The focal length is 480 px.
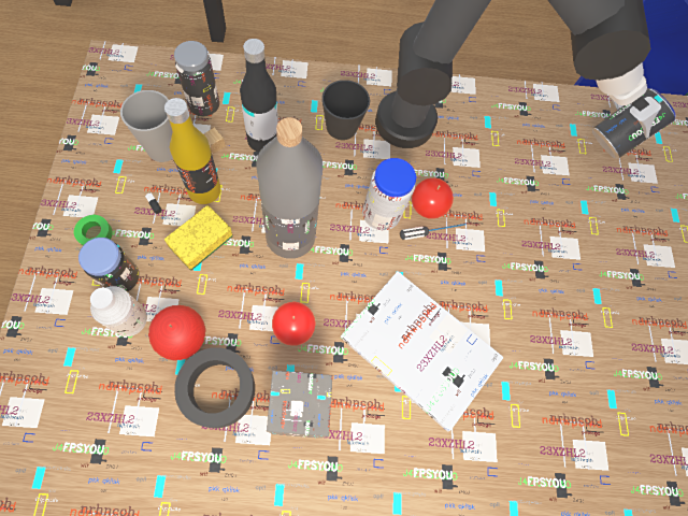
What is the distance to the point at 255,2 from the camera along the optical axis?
7.138 feet

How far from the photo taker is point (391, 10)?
223.4cm

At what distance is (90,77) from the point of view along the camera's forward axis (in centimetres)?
92.9

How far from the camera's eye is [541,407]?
2.583 ft

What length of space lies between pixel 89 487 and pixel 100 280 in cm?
29.9

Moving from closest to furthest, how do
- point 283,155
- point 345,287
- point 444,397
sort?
point 283,155
point 444,397
point 345,287

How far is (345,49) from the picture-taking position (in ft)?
6.97

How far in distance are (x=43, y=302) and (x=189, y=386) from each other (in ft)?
0.95

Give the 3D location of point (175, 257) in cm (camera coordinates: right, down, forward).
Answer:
(-28.8, -0.1, 81.5)

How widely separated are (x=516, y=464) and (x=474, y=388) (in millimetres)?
126

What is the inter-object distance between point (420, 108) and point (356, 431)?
21.91 inches

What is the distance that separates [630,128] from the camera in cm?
87.9

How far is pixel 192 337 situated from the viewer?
2.318ft

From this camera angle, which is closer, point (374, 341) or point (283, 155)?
point (283, 155)

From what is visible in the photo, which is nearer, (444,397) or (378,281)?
(444,397)

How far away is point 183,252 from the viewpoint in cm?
78.3

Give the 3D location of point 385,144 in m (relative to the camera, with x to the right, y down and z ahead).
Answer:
(0.079, -0.219, 0.938)

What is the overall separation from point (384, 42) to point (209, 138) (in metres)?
1.54

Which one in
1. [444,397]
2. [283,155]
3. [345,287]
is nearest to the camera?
[283,155]

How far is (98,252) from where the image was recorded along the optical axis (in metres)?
0.70

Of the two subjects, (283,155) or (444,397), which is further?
(444,397)

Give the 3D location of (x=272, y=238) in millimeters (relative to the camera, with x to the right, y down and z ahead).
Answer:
(-116, -32, 775)

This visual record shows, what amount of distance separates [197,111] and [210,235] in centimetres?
26.7
